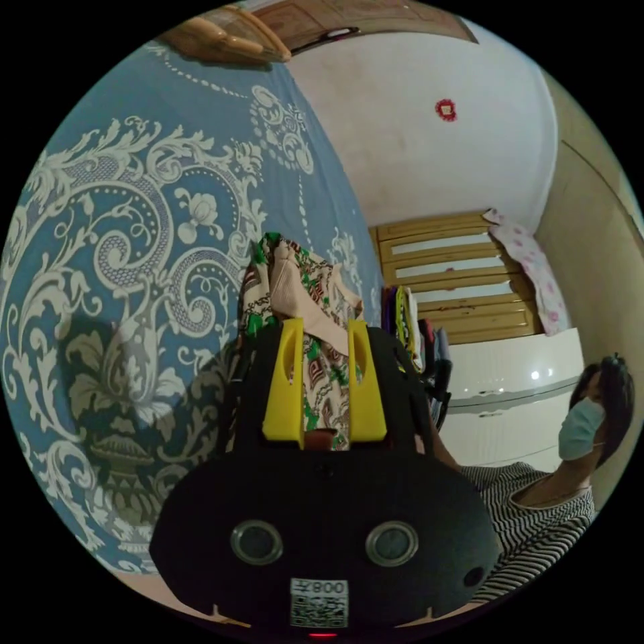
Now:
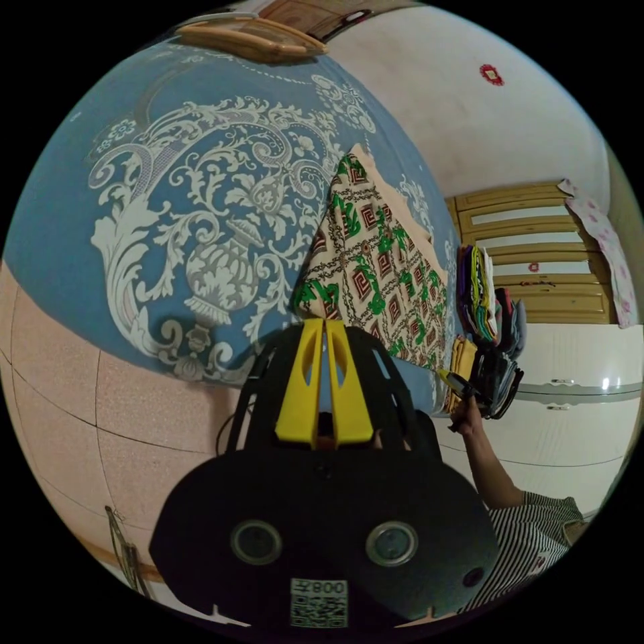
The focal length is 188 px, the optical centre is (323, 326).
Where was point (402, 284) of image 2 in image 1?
[332, 379]
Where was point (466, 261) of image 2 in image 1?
[391, 304]
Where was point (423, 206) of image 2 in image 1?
[353, 261]
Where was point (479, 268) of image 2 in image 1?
[403, 311]
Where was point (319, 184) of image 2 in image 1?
[221, 295]
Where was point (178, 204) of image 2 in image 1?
out of view
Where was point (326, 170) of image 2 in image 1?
[233, 259]
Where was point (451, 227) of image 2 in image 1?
[376, 269]
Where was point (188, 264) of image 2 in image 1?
out of view
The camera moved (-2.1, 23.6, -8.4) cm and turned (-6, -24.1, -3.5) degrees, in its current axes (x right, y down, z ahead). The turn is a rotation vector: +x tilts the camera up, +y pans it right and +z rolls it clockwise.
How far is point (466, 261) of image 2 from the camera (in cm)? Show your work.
Same point in image 1: (391, 304)
Lens distortion: too large to triangulate
Depth by eye ≈ 111.0 cm
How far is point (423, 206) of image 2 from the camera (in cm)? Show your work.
Same point in image 1: (353, 261)
Lens distortion: too large to triangulate
Depth by eye ≈ 75.0 cm
